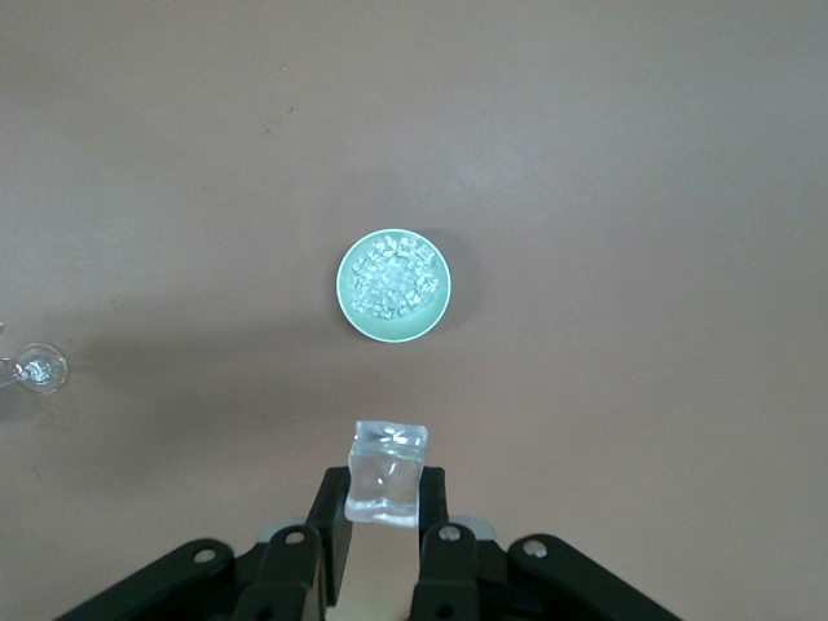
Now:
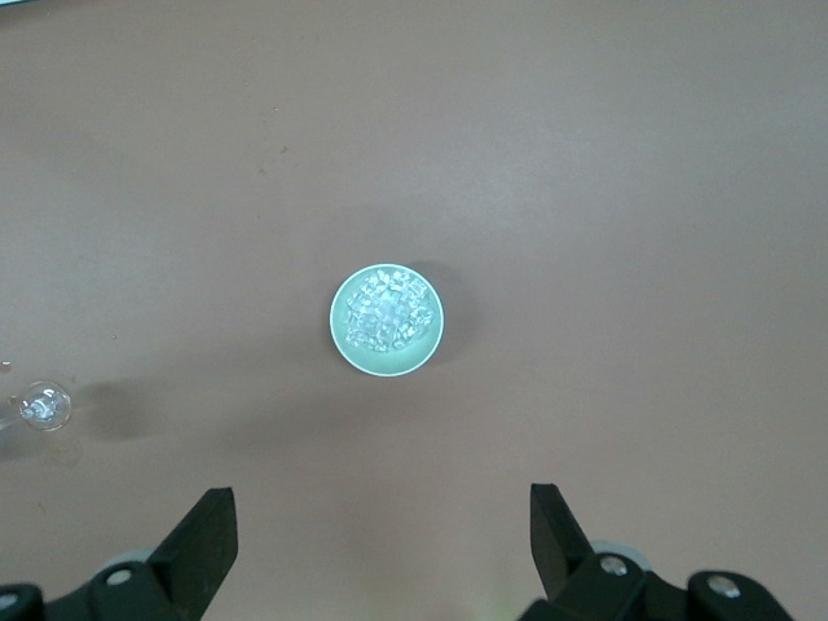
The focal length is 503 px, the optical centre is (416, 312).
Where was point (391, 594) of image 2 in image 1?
[389, 560]
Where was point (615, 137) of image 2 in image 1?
[625, 109]
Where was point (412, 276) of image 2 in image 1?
[419, 242]
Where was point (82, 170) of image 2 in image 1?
[80, 125]
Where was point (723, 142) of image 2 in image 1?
[731, 117]
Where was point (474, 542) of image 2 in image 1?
[472, 509]
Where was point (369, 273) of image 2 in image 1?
[376, 238]
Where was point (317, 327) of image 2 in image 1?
[323, 292]
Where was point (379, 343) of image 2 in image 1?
[384, 310]
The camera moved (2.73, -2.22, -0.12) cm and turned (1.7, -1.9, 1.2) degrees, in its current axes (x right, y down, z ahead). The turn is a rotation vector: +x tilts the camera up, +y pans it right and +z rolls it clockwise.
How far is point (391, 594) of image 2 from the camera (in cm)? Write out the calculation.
Match in image 1: (389, 560)
Lens distortion: small
Corrected for the turn = (389, 560) rotated by (-1.7, 1.9, -1.2) degrees = (411, 579)
Parallax in x = 411 - 391 = 20 px
Pixels from centre = 411 - 416 = -5 px
Depth = (focal length * move right - pixels from centre * move ahead) / parallax = (503 * 2.73 - (-5) * (-0.12)) / 20 = (1373.19 - 0.6) / 20 = 1372.59 / 20 = 68.6 cm
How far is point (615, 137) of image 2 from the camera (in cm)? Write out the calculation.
Match in image 1: (625, 109)
Lens distortion: small
Corrected for the turn = (625, 109) rotated by (-1.7, 1.9, -1.2) degrees = (638, 119)
Parallax in x = 638 - 615 = 23 px
Pixels from centre = 638 - 416 = 222 px
Depth = (focal length * move right - pixels from centre * move ahead) / parallax = (503 * 2.73 - 222 * (-0.12)) / 23 = (1373.19 - (-26.64)) / 23 = 1399.83 / 23 = 60.9 cm
